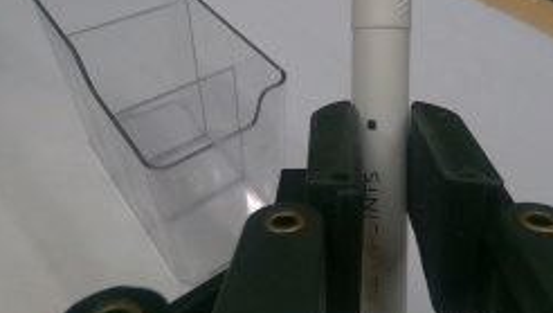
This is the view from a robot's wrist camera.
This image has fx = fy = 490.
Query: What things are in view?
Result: A clear plastic container, a white pen or marker, and dark gripper fingers are in view on a pale surface.
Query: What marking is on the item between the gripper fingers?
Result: It has a small dark square and dark capital lettering running along its length.
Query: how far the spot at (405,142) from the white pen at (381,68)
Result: 17 mm
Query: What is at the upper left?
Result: It is an empty, clear plastic container with an open top.
